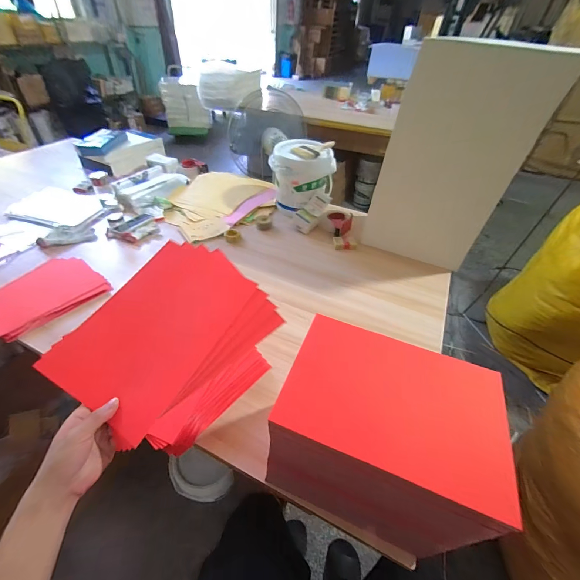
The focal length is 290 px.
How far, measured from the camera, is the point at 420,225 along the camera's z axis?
1102 millimetres

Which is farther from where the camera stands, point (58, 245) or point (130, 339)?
point (58, 245)

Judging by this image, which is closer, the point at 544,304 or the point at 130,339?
the point at 130,339

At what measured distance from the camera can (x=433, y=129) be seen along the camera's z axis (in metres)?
0.947

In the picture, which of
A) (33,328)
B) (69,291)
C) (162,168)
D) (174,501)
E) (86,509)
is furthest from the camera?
(162,168)

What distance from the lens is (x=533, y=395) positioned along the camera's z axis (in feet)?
5.263

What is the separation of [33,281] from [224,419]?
76.8cm

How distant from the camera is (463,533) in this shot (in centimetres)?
39.1

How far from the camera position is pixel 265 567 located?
1.665ft

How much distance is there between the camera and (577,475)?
2.739 ft

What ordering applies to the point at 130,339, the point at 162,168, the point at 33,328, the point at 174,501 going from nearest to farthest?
1. the point at 130,339
2. the point at 33,328
3. the point at 174,501
4. the point at 162,168

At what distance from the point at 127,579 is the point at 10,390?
84.8 cm

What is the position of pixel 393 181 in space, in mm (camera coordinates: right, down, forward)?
(363, -380, 1064)

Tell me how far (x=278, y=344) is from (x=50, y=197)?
1256 millimetres

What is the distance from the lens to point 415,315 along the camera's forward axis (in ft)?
3.033

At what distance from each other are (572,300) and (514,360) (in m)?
0.462

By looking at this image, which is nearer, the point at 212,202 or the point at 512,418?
the point at 212,202

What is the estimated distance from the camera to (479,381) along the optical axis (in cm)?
43.5

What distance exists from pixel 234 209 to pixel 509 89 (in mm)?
991

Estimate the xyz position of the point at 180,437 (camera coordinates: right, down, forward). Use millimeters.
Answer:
(-224, 302, 582)

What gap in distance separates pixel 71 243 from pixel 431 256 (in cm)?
136.5

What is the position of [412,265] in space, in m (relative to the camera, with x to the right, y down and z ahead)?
(0.453, -0.090, 1.115)

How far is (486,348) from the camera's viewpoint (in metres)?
1.868
